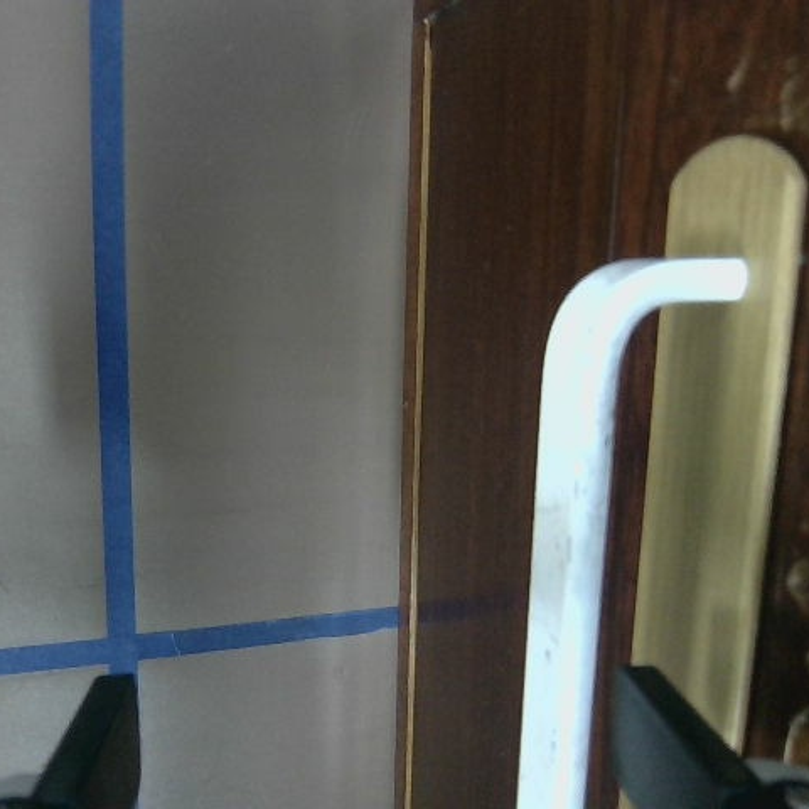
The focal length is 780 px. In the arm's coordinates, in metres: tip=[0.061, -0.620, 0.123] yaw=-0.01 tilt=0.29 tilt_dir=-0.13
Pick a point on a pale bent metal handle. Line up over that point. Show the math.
Pale bent metal handle: at (567, 558)
Where the gripper would land: (242, 514)
Gap right in the image ≈ 0.028 m
Gap up in the image ≈ 0.032 m, after correcting for the viewing angle (in raw pixels, the point is below the landing spot)
Image right, in the arm's axes = (cos(yaw), sin(yaw)) = (cos(-0.01), sin(-0.01)) = (1.000, -0.010)
Image up, in the arm's axes = (-sin(yaw), cos(yaw)) = (0.010, 1.000)
Move = gap right · image right + gap up · image up = 0.028 · (1.000, -0.010) + 0.032 · (0.010, 1.000) = (0.028, 0.032) m
Target = tip + move = (0.061, -0.620) + (0.028, 0.032) = (0.089, -0.588) m
Distance to move = √(0.028² + 0.032²) = 0.043 m
Lined up to begin with (within 0.02 m)? 0.043 ≥ 0.02, so no
